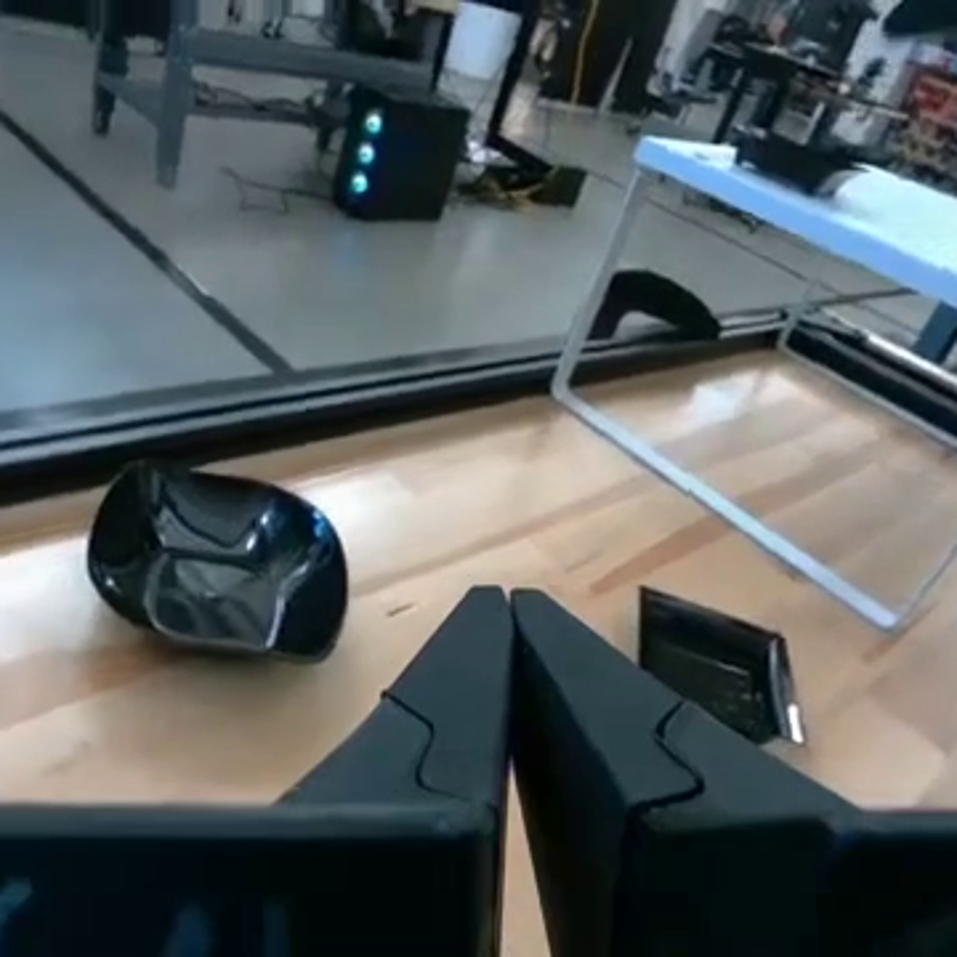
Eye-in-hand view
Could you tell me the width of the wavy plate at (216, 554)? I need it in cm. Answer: I'd estimate 8.5 cm.
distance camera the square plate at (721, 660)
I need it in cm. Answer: Somewhere near 34.0 cm.
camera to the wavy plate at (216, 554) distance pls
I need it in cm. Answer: Depth: 29.8 cm.
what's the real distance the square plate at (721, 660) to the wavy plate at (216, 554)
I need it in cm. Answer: That's roughly 19.8 cm.
